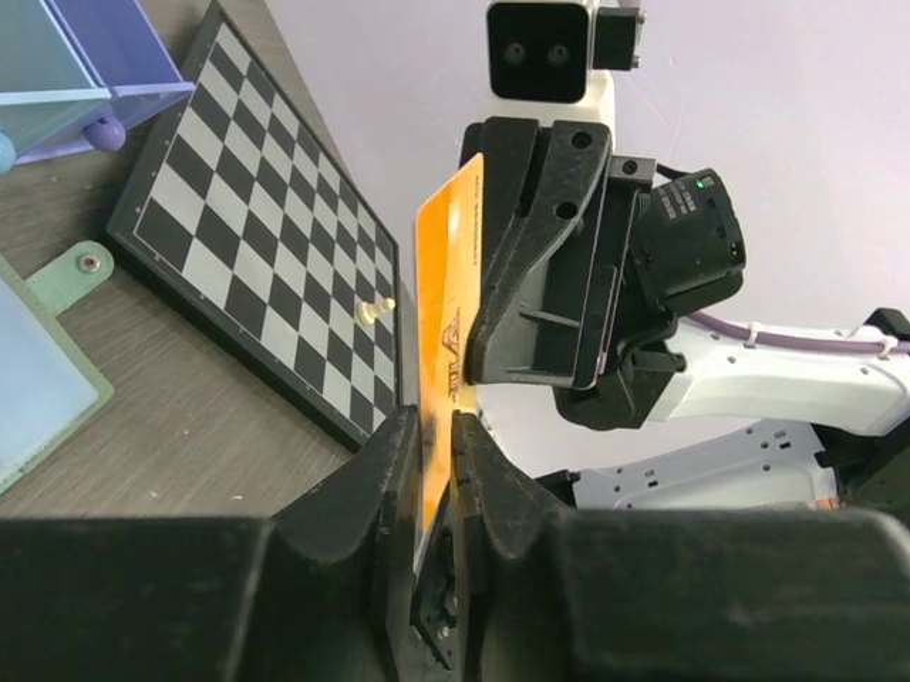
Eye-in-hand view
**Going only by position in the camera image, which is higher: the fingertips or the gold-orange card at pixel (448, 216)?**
the gold-orange card at pixel (448, 216)

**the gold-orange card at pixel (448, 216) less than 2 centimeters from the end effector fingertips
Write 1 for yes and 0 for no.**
0

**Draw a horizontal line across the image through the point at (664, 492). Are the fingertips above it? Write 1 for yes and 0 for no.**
1

